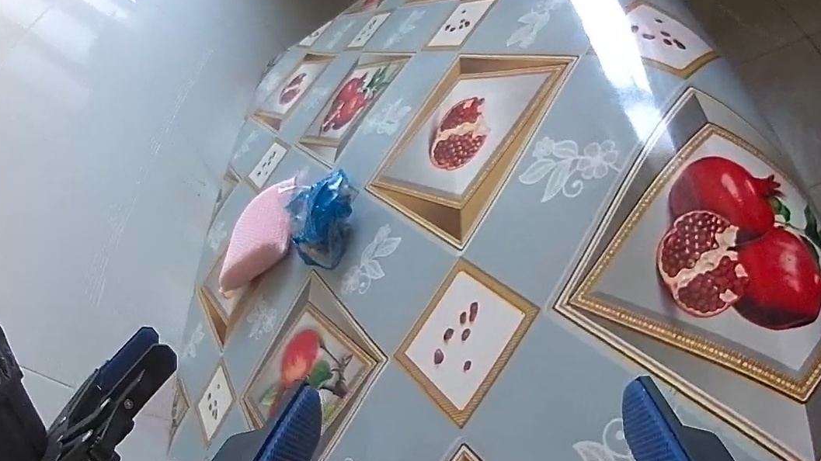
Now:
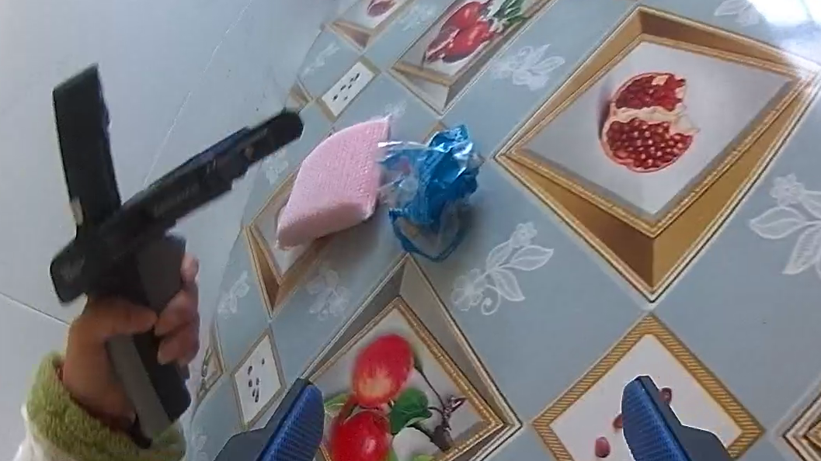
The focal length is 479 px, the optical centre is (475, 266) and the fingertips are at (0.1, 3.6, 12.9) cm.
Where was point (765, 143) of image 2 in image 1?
[530, 122]
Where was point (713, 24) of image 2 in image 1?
[505, 52]
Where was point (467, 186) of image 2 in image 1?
[343, 209]
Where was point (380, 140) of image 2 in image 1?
[288, 194]
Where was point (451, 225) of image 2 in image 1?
[336, 240]
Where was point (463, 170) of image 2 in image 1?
[336, 196]
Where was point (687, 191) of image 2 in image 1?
[482, 171]
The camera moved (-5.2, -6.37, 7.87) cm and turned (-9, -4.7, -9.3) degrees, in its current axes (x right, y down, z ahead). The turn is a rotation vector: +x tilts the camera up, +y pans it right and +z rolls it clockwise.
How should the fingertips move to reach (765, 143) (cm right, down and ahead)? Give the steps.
Match in image 1: (530, 122)
Lens distortion: too large to triangulate
Estimated depth ≈ 16.9 cm
Right of the camera ≈ 12.2 cm
Down from the camera ≈ -5.2 cm
From the fingertips = (right, down, depth) − fingertips = (12.2, -5.2, 16.9) − (0.1, 3.6, 12.9) = (12.1, -8.8, 4.0) cm
Between the fingers? no
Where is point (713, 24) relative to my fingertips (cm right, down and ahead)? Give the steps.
Match in image 1: (505, 52)
Lens distortion: too large to triangulate
Estimated depth ≈ 20.7 cm
Right of the camera ≈ 12.6 cm
Down from the camera ≈ -12.8 cm
From the fingertips = (right, down, depth) − fingertips = (12.6, -12.8, 20.7) − (0.1, 3.6, 12.9) = (12.5, -16.4, 7.8) cm
Between the fingers? no
